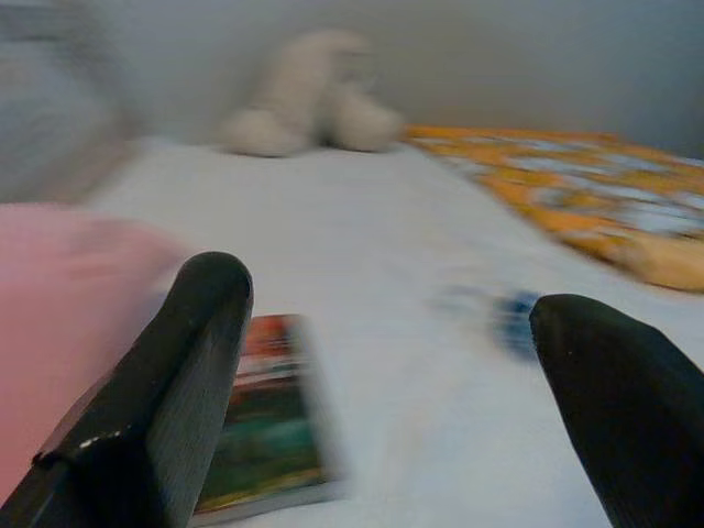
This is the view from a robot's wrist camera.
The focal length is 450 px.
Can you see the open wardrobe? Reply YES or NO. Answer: NO
